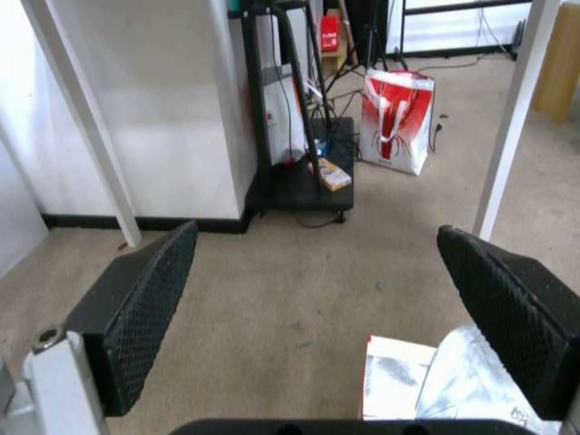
Input: dist the black rack near (301,175) to the spot at (151,406)? Reply in plain English.
Output: I get 777 millimeters.
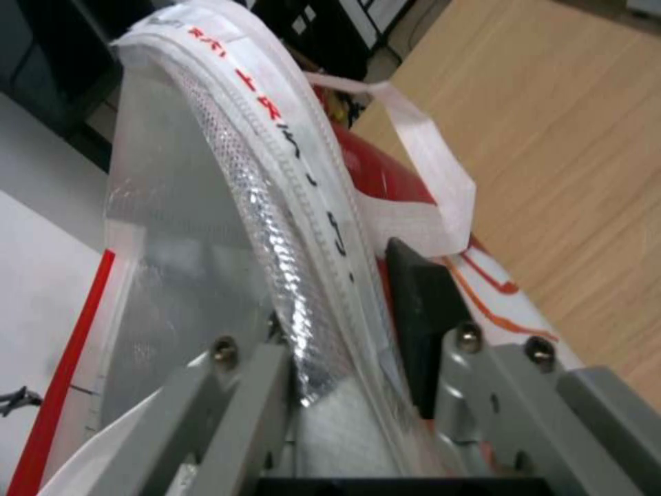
Input: dist the spot at (613,215) to the spot at (516,22)? Reply in plain English.
Output: I get 277 millimeters.
